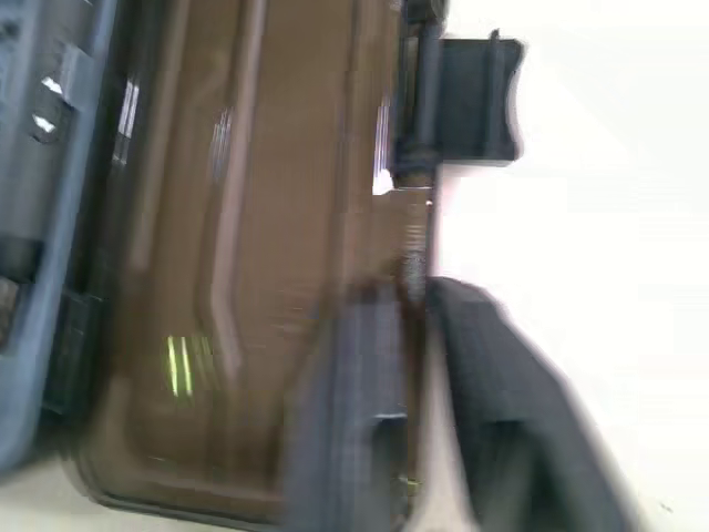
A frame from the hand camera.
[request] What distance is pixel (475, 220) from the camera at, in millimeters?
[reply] About 106mm
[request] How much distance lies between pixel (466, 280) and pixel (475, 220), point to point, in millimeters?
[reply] About 15mm
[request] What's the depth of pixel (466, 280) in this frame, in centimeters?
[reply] About 10.3cm
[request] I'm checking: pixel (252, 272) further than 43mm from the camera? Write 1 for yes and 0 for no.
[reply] 1
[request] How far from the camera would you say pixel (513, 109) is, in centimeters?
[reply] About 10.8cm
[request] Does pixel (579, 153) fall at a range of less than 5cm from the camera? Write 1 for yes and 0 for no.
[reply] 0
